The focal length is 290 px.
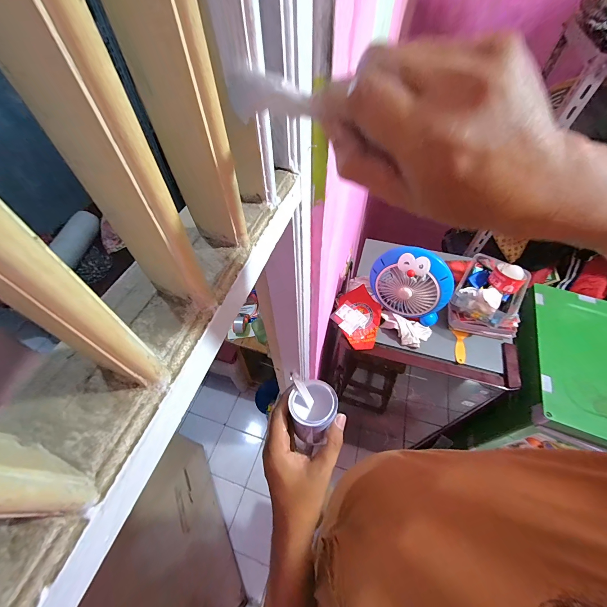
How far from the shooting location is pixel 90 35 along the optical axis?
0.100m

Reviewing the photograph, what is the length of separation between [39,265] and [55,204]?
125 millimetres

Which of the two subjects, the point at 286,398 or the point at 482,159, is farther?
the point at 286,398

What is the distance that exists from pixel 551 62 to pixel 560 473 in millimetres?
1498

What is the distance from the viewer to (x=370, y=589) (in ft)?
0.771

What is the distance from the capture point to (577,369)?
0.857 meters

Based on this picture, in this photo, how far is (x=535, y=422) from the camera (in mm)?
823

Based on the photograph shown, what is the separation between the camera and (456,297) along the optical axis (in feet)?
2.864

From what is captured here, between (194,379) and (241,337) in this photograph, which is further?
(241,337)

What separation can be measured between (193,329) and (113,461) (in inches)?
3.66

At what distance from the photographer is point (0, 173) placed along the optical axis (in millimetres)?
165

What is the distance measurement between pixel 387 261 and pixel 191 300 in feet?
2.386

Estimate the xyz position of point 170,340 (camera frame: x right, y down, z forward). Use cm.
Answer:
(-9.6, 2.7, 20.7)

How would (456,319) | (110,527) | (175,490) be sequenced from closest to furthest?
1. (110,527)
2. (456,319)
3. (175,490)

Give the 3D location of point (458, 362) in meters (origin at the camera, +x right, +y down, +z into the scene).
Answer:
(0.481, 0.183, 0.889)

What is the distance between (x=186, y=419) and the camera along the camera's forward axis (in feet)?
6.587

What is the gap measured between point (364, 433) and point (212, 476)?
3.730 feet

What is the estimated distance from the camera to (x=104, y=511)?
16.4 centimetres

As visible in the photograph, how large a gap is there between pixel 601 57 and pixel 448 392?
1.933 metres

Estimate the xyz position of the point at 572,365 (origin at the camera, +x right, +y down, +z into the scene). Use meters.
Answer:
(0.811, 0.186, 0.863)

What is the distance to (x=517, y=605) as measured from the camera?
0.602 ft

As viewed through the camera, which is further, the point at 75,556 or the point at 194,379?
the point at 194,379

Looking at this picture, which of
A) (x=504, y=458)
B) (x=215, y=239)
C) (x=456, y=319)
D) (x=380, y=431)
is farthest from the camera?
(x=380, y=431)
